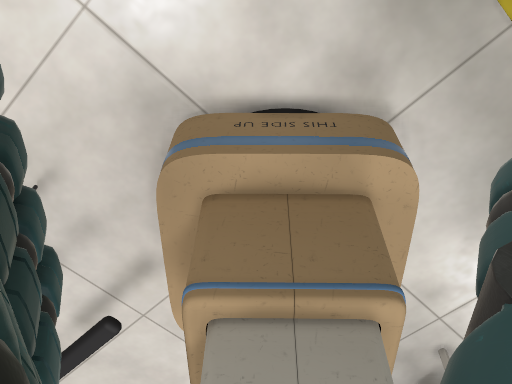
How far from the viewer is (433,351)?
1.449 meters

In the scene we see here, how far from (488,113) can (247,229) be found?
0.596 meters

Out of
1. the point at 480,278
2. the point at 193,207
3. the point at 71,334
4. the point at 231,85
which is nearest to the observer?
the point at 480,278

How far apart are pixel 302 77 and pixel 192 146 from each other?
277 mm

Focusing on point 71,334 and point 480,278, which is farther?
point 71,334

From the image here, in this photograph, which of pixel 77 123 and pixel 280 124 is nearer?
pixel 280 124

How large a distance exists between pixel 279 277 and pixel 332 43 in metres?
0.493

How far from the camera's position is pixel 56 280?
7.39 inches

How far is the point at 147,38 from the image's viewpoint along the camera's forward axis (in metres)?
0.949

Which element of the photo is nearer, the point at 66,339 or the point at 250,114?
the point at 250,114

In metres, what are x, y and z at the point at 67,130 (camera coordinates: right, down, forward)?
(-0.417, -0.136, 1.064)

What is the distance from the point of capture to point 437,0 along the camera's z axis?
900 mm

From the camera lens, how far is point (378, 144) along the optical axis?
897 millimetres

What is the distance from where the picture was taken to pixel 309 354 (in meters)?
0.647

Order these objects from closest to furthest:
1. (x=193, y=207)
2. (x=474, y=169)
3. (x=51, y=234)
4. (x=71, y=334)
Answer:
(x=193, y=207), (x=474, y=169), (x=51, y=234), (x=71, y=334)

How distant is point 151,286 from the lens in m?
1.322

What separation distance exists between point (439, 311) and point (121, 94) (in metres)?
1.026

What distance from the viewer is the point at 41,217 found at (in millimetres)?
178

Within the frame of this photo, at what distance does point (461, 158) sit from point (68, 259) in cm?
101.2

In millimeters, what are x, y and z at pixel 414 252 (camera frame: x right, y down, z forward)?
(408, 156, 1238)

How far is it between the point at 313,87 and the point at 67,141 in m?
0.559

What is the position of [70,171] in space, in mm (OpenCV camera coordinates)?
(-433, -48, 1123)

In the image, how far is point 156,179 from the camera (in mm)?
1130
